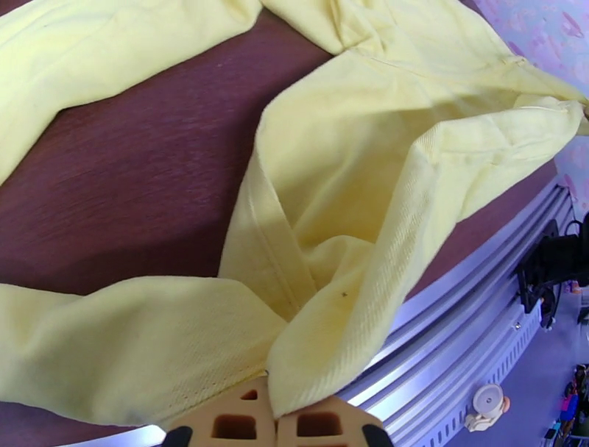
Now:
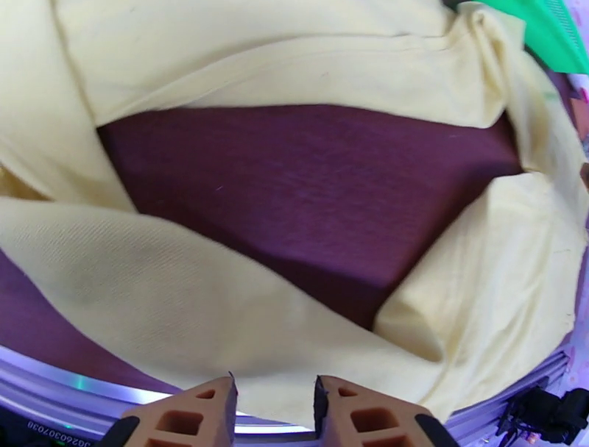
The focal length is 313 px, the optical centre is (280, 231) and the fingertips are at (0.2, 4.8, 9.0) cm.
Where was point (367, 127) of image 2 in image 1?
[108, 128]
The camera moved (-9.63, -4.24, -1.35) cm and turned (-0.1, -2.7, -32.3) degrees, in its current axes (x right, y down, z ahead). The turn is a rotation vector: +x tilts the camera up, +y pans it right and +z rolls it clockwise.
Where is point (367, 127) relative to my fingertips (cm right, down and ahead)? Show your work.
Same point in image 1: (108, 128)
Lens distortion: too large to triangulate
Estimated depth ≈ 17.2 cm
Right of the camera ≈ 5.1 cm
Down from the camera ≈ -6.2 cm
From the fingertips = (right, down, depth) − fingertips = (5.1, -6.2, 17.2) − (0.2, 4.8, 9.0) = (4.9, -11.0, 8.2) cm
Is that point where the fingertips would close? no
